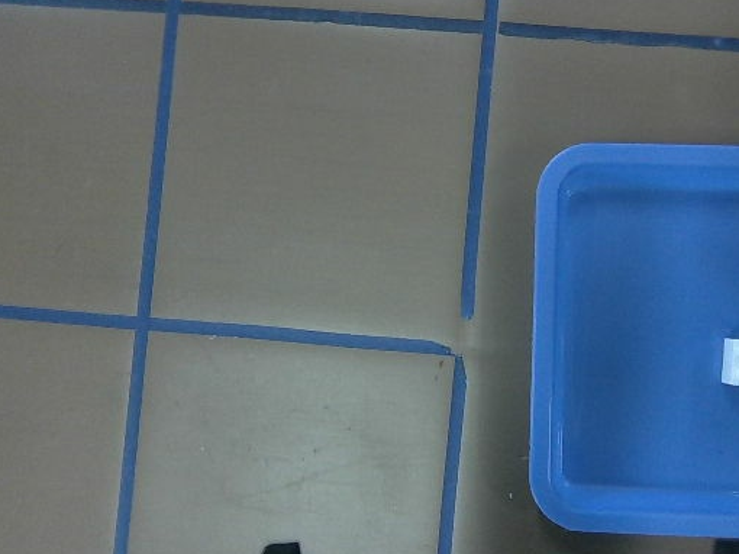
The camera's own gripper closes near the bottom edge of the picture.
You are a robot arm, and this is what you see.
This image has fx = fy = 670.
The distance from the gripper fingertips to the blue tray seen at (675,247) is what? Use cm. approximately 37.5 centimetres
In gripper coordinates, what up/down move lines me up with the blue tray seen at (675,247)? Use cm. up 6.3 centimetres
